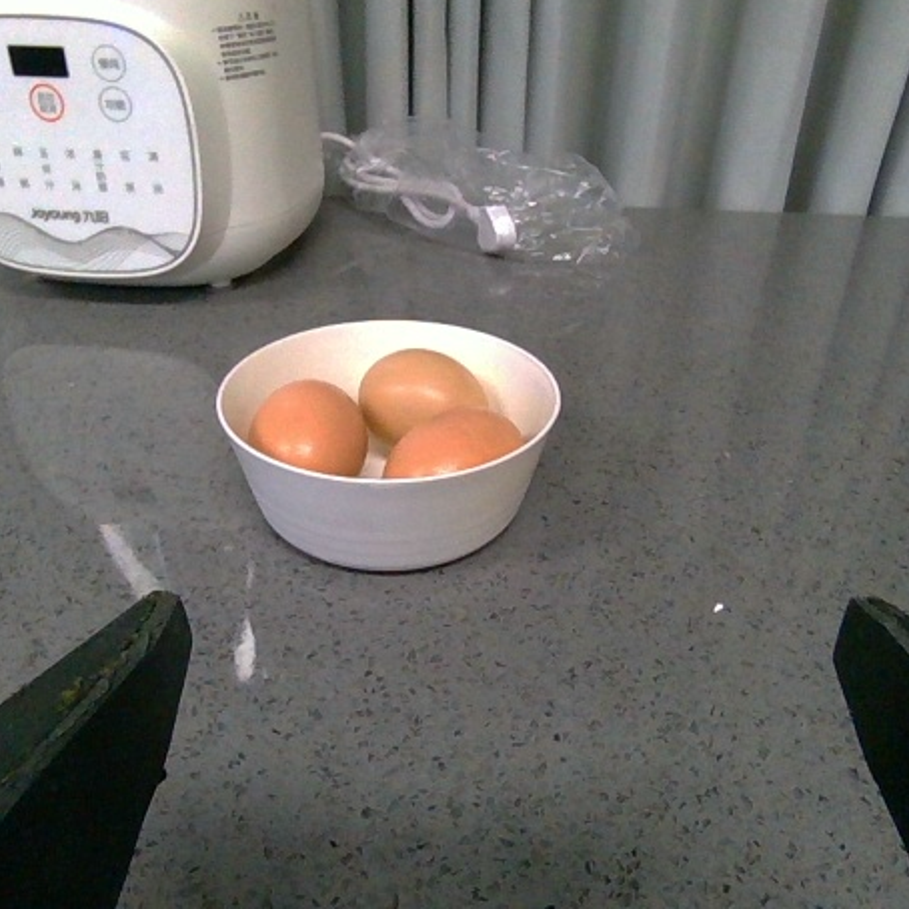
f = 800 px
forward distance from the jaw tips along the gripper's pointing direction to the top egg located at (x=413, y=387) = 18.7 centimeters
lateral gap from the fingertips to the white bowl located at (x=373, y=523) = left: 2.7 centimeters
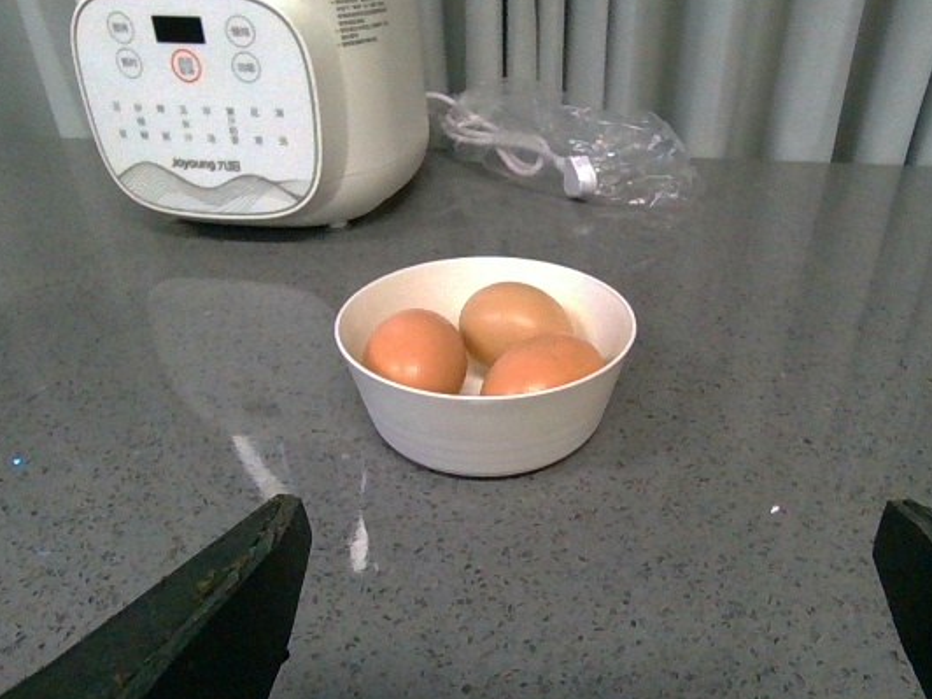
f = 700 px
forward distance from the jaw tips along the gripper's pointing direction to the white bowl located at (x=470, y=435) = 12.0 centimeters
lateral gap from the fingertips to the white bowl = left: 2.7 centimeters
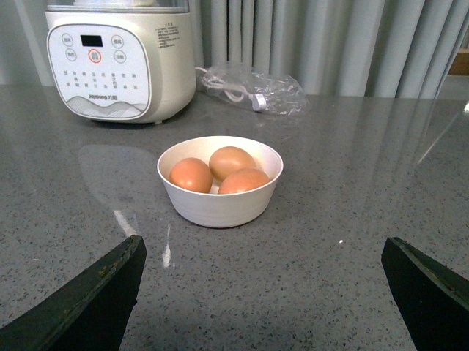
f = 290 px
forward distance from the jaw tips along the gripper's pointing direction to the top egg located at (x=227, y=160) = 18.7 centimeters
lateral gap from the fingertips to the top egg located at (x=227, y=160) = left: 1.6 centimeters
